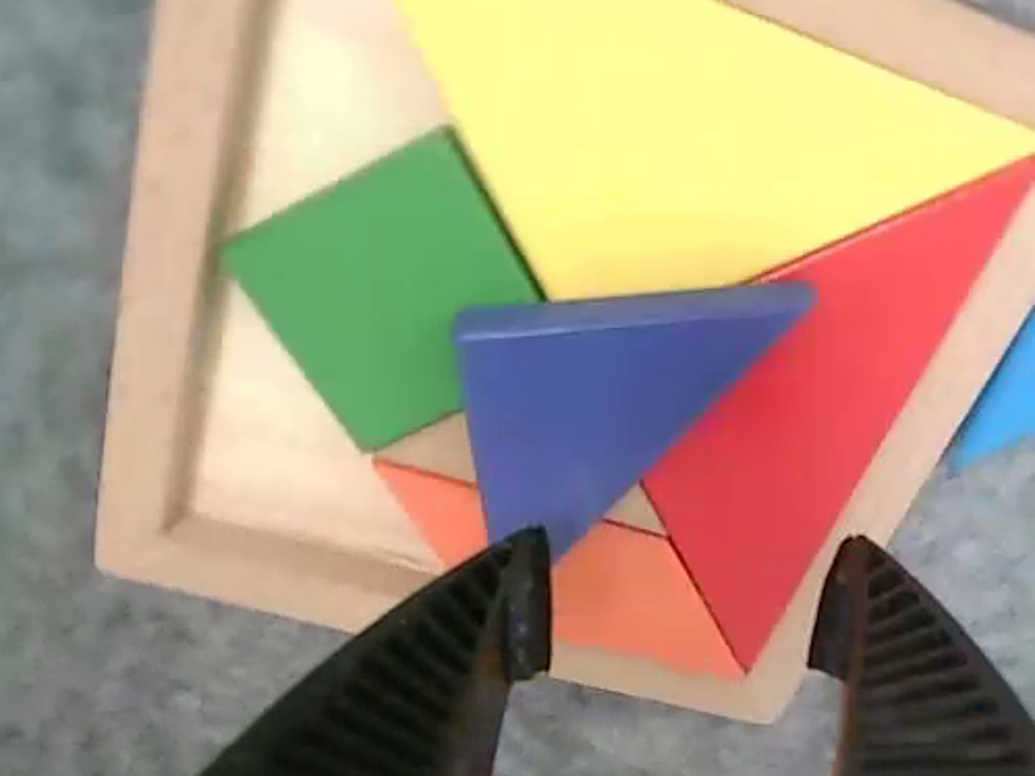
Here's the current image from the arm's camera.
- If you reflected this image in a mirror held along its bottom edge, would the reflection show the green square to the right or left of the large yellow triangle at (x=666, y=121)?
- Left
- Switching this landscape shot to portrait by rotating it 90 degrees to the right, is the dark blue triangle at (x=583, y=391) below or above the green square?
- Below
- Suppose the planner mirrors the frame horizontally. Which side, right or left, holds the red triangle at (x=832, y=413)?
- Left
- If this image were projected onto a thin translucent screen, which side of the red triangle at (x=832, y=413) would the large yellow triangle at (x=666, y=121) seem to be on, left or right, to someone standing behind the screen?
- Right
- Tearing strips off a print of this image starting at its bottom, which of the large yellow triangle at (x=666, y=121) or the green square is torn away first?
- The green square
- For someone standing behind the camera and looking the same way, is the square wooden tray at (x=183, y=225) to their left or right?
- Left
